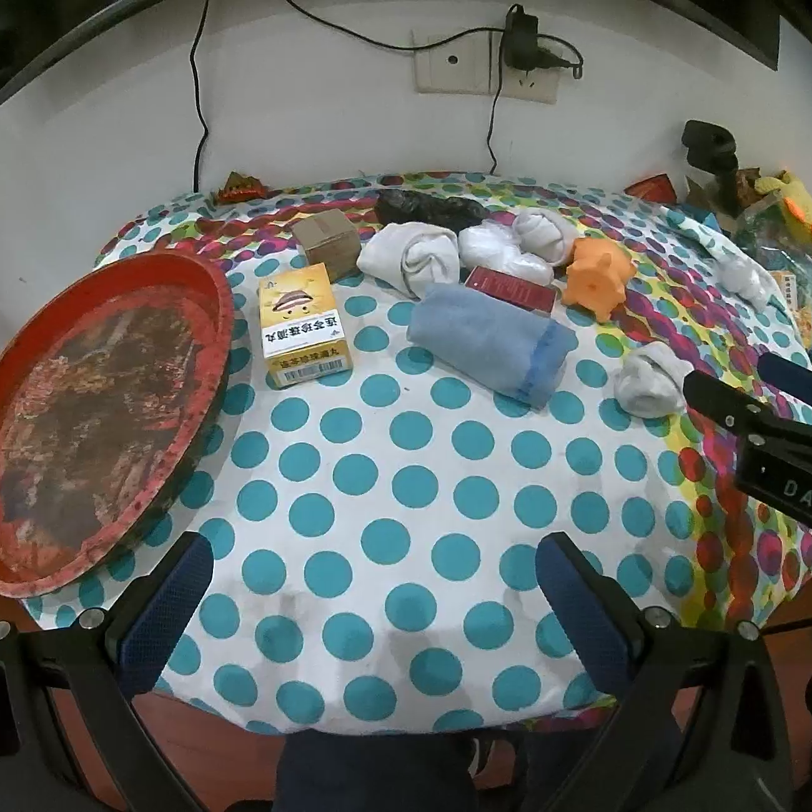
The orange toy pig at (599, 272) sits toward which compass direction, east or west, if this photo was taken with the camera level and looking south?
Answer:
West
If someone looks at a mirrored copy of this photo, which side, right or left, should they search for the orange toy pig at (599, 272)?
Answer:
Left
